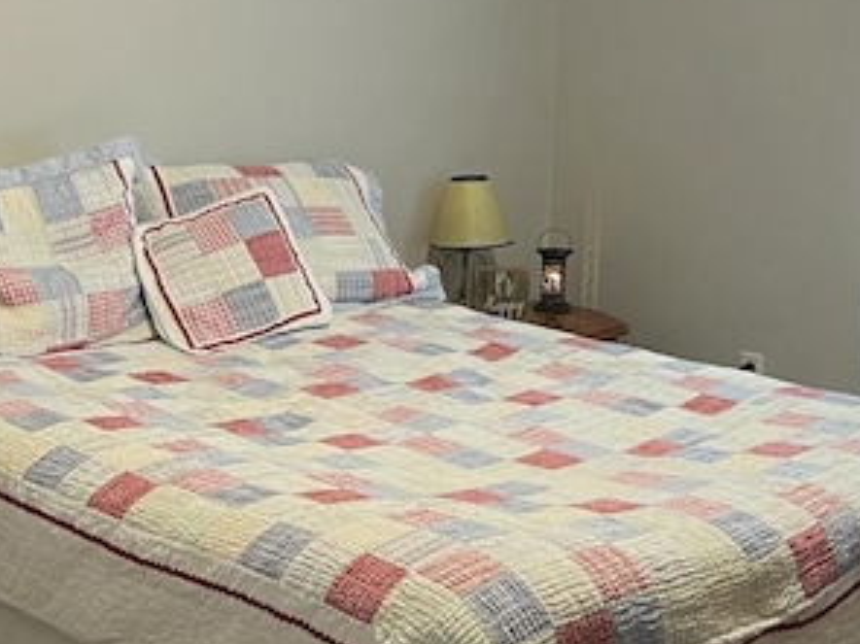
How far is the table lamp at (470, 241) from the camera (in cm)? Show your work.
Endpoints: (481, 173), (458, 304)
Real span ≈ 36.0 cm
Apparent span = √((481 - 458)² + (304 - 173)²) = 133 px
Focal length ≈ 1800 px
Distance from the camera = focal length · real span / apparent span = 1800 · 36.0 / 133 = 487.2 cm
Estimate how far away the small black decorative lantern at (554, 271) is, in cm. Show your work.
Endpoints: (555, 228), (554, 315)
Real span ≈ 23.9 cm
Apparent span = √((555 - 554)² + (315 - 228)²) = 87 px
Distance from the camera = focal length · real span / apparent span = 1800 · 23.9 / 87 = 494.5 cm
